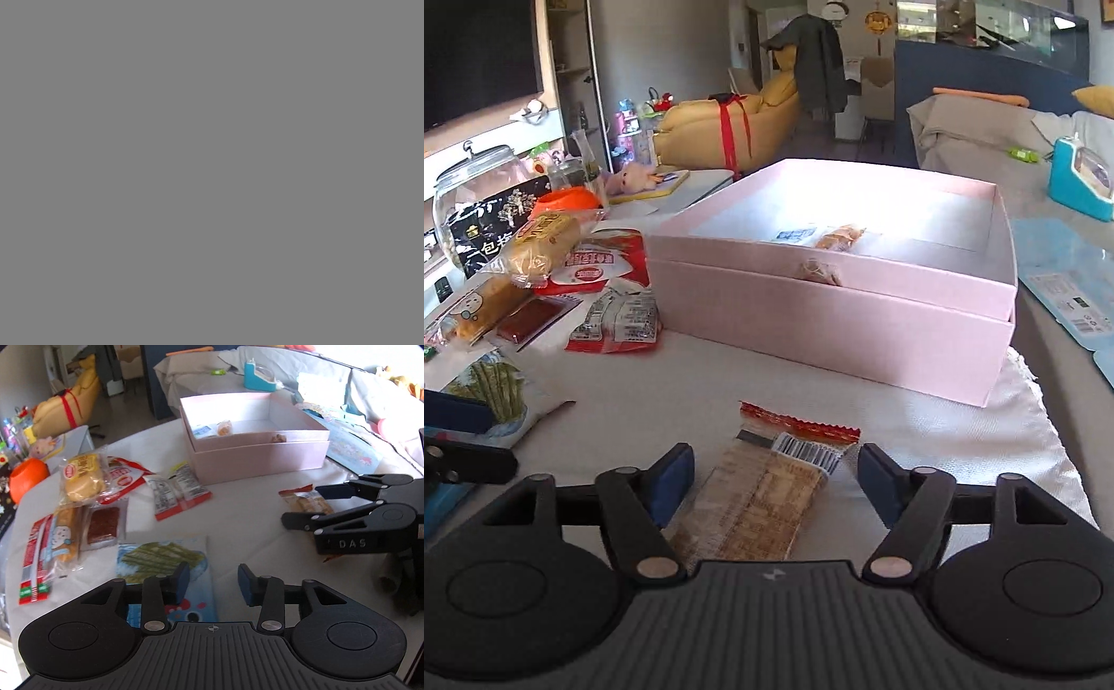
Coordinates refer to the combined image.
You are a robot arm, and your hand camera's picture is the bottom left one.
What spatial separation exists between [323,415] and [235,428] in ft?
1.623

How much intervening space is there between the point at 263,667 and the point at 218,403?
40.3cm

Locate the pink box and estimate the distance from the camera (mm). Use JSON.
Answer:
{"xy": [254, 456], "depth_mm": 238}

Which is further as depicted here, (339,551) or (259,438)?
(259,438)

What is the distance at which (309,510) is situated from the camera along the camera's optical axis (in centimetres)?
19.6

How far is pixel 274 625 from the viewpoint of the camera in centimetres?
6.0

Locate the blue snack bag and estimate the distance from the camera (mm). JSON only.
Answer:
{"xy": [164, 560], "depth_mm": 167}

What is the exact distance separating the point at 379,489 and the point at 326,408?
28.00 inches

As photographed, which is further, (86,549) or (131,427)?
(131,427)

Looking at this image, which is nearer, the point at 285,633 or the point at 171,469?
the point at 285,633

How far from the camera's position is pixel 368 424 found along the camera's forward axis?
0.600 metres

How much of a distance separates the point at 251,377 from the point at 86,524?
3.268 ft

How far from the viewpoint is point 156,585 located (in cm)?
8.7

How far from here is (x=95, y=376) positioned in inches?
44.25

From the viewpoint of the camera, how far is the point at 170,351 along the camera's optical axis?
1.219 metres

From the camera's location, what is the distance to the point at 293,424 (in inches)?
12.24

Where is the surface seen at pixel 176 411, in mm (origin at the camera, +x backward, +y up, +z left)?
(-1456, 901, 302)

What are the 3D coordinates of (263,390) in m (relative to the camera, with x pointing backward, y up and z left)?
(-0.844, 0.671, -0.260)

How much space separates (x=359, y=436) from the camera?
52.4 centimetres
